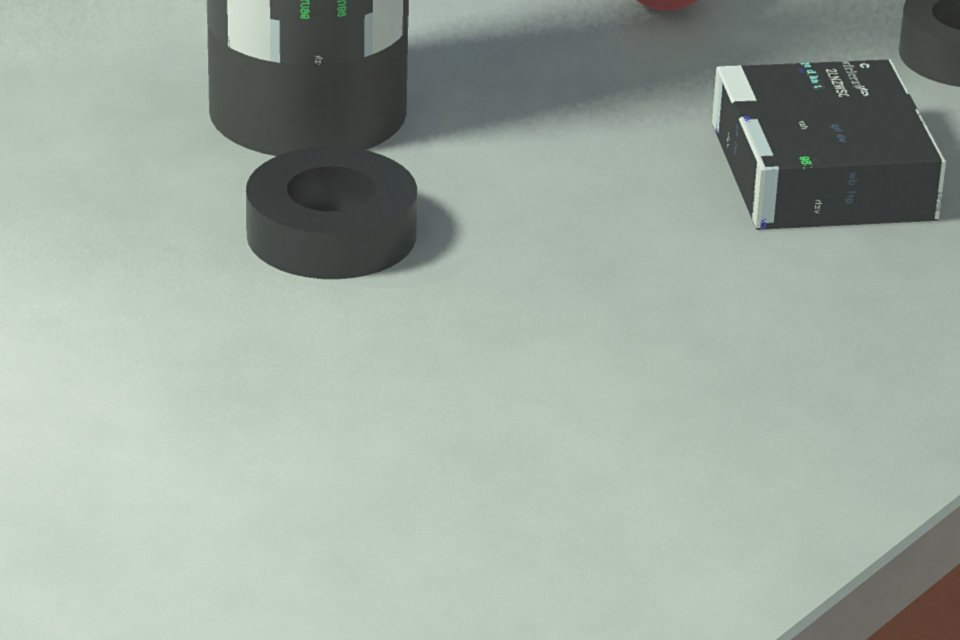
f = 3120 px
(1) Straight-line distance, the box seen at (827, 144) to the surface at (220, 51)? Reply in plain English.
Solution: About 22.8 cm apart.
(2) From where this photo was taken, how far away is the surface at (220, 51)? Reply in plain English.
Solution: Close to 116.3 cm.
(3) What depth would a depth sensor at the camera report for the box seen at (827, 144)? Reply in plain English.
Solution: 113.6 cm from the camera.
